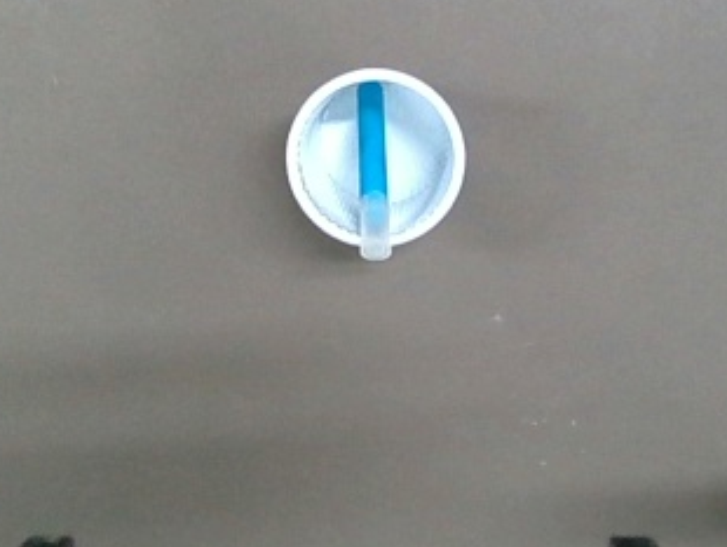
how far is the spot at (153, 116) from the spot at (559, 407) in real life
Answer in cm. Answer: 31.6 centimetres
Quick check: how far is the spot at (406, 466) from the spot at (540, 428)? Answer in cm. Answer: 9.1 centimetres
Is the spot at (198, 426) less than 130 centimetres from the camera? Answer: Yes
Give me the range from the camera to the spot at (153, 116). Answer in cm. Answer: 55.8 centimetres
